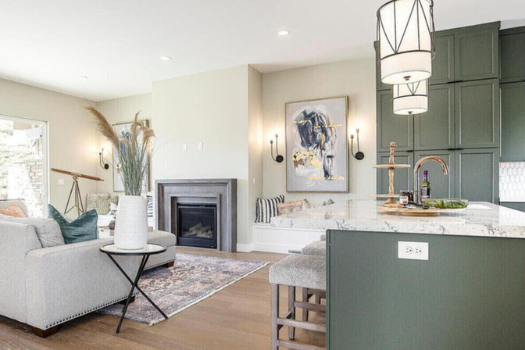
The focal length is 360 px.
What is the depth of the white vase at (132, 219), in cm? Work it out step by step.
Edge pixels: (133, 195), (129, 249)
True size ≈ 39.2 cm
Size in the image = √((133 - 129)² + (249 - 195)²) = 54 px
Distance from the camera = focal length × true size / size in the image = 360 × 39.2 / 54 = 261.3 cm
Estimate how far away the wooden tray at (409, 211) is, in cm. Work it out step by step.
Edge pixels: (378, 208), (439, 213)
True size ≈ 31.7 cm
Size in the image = √((439 - 378)² + (213 - 208)²) = 61 px
Distance from the camera = focal length × true size / size in the image = 360 × 31.7 / 61 = 187.1 cm
